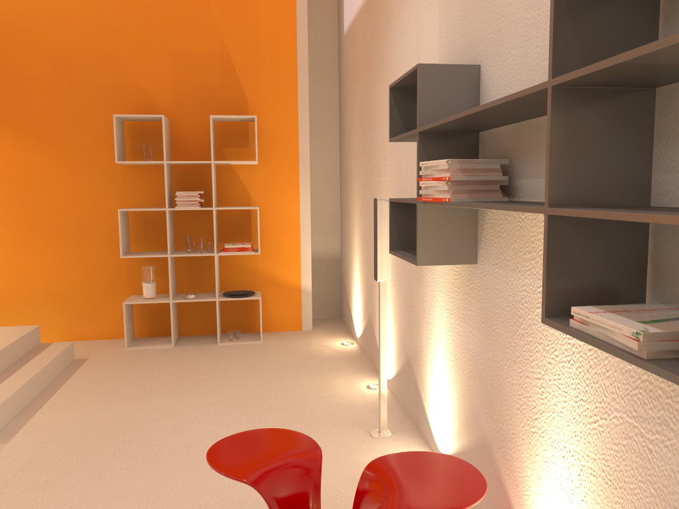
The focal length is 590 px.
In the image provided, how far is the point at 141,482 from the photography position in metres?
2.77

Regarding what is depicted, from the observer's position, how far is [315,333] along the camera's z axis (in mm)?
5618

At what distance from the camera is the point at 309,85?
5965mm

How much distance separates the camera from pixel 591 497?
1.62 meters

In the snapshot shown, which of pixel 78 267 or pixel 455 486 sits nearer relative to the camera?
pixel 455 486

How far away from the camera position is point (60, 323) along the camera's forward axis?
17.6ft

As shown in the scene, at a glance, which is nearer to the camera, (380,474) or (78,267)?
(380,474)

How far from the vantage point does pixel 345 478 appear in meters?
2.79

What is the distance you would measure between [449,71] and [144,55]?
3.81 m

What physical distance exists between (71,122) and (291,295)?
2.50 m

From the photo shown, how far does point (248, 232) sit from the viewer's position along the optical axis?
554 centimetres

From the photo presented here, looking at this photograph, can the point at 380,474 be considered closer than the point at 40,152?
Yes

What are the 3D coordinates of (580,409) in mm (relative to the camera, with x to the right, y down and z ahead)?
(680, 437, 1660)

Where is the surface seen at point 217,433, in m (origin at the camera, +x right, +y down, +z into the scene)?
(-0.69, 1.01, 3.32)

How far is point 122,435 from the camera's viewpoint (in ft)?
10.8

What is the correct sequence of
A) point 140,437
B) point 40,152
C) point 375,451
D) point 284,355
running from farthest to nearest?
point 40,152 > point 284,355 > point 140,437 > point 375,451

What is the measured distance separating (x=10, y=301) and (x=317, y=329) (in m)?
2.79

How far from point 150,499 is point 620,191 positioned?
2316mm

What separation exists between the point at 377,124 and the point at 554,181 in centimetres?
297

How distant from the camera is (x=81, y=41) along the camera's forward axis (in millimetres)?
5144

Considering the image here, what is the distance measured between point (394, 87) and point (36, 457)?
2596mm

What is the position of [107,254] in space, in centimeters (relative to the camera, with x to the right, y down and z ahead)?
(-212, 0, 537)

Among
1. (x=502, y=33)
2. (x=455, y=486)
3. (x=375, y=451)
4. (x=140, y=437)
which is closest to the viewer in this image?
(x=455, y=486)
